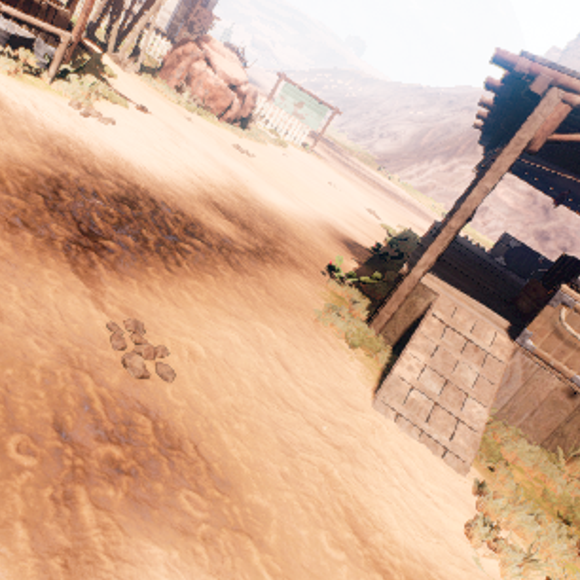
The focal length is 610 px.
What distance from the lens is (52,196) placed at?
19.7ft

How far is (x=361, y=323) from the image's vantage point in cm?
794

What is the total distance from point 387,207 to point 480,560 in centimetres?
2344

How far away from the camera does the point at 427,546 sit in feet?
14.6

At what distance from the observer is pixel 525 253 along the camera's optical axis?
19.7 meters

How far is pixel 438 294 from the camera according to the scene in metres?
7.99

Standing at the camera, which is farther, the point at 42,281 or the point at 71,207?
the point at 71,207

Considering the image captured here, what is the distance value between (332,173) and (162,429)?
944 inches

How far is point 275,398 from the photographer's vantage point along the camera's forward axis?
5.05 meters

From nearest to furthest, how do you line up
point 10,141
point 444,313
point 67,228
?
point 67,228
point 10,141
point 444,313

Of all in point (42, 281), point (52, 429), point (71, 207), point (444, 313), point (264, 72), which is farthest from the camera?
point (264, 72)

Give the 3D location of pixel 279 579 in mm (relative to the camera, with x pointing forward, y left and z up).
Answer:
(3222, 73, -1556)

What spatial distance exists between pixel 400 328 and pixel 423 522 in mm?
3625

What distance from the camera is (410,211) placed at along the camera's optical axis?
1314 inches

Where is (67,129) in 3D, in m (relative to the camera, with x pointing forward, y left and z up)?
(8.45, 3.24, 2.30)

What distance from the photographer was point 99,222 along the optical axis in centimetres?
611

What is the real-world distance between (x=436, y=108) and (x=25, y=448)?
247 feet

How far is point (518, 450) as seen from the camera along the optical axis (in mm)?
7234

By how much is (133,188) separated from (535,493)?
5.94m

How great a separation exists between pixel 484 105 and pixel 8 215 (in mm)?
8795

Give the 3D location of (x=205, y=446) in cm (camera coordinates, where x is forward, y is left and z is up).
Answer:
(387, 57, -102)

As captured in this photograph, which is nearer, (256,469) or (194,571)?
(194,571)

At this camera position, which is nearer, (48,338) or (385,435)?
(48,338)
